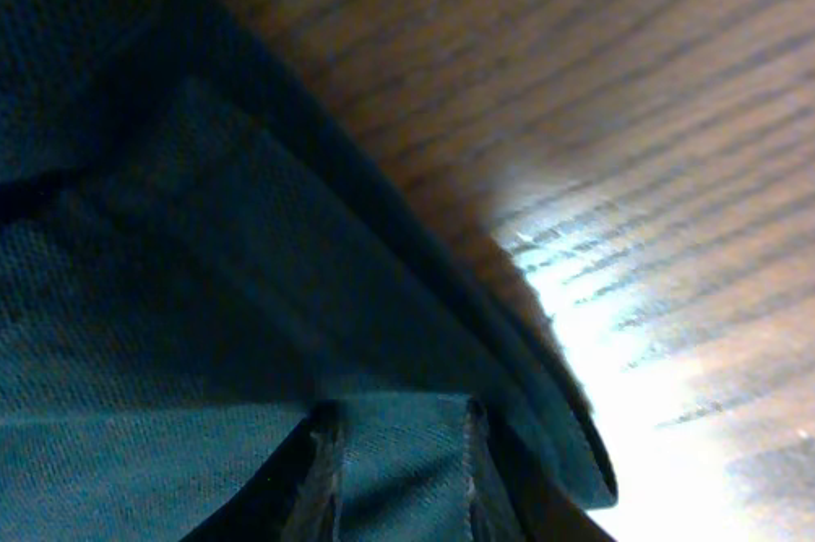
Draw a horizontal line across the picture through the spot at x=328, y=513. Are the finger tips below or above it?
above

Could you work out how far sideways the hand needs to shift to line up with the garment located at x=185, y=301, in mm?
left by 35

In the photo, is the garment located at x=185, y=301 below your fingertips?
no

